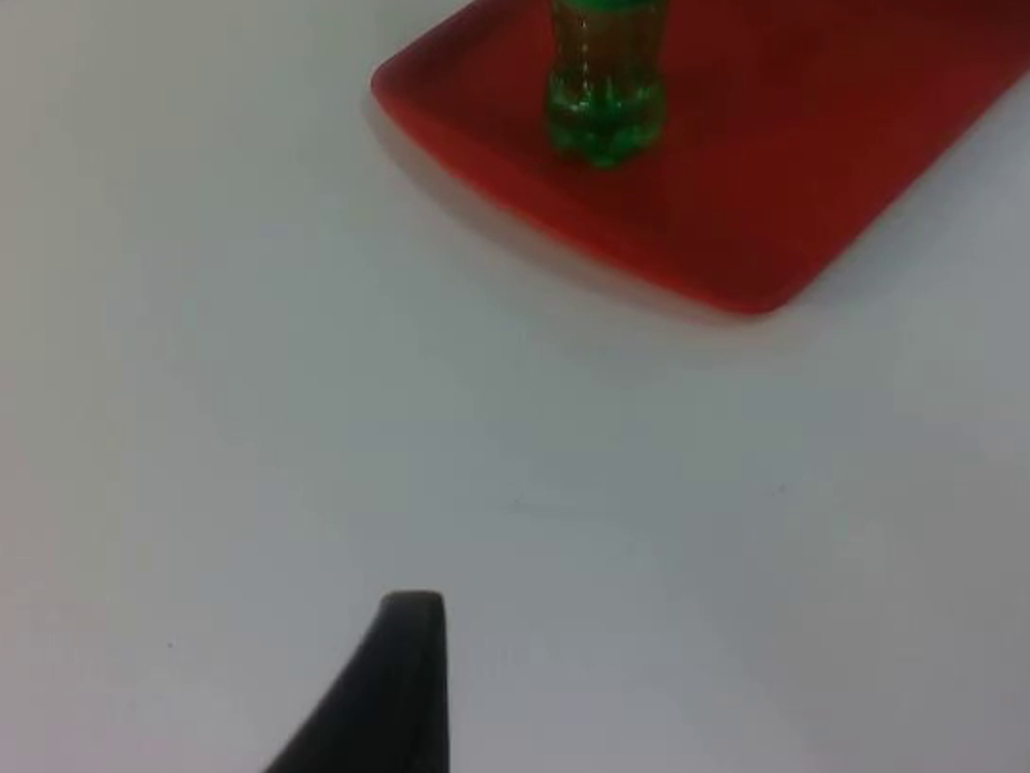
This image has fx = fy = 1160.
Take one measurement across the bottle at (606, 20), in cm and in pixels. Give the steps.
Actual size ≈ 5.0 cm
Edges: (553, 20), (665, 20)
Apparent size = 665 - 553 = 112 px
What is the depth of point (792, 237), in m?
0.540
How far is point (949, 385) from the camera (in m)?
0.486
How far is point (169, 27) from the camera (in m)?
0.677
